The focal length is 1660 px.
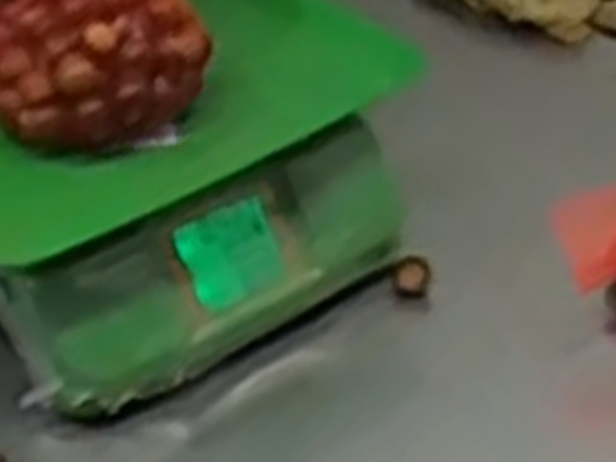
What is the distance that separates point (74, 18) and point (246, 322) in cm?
18.6

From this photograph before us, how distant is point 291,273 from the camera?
0.92 meters

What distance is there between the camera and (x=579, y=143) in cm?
119.2

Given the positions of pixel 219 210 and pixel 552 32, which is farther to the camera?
pixel 552 32

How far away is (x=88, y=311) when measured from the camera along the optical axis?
880mm

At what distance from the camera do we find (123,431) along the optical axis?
88.0cm

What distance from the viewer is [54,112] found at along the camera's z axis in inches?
35.48

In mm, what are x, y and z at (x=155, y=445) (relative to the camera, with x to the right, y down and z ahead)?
(-79, 112, 883)

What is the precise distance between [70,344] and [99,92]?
134mm

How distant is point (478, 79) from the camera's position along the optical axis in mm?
1238

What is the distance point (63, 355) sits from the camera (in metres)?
0.87

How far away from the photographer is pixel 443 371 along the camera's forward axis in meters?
0.96

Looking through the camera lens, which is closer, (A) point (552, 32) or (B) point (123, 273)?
(B) point (123, 273)

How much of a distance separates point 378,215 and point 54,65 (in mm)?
198

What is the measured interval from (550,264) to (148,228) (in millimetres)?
221

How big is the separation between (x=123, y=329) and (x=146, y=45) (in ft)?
0.49

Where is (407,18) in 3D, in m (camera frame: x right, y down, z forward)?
(0.077, -0.165, 1.284)

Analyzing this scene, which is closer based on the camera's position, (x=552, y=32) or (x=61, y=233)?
(x=61, y=233)

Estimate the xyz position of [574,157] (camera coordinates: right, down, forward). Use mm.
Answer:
(194, -54, 1196)

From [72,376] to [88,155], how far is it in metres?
0.12

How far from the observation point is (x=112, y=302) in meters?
0.89
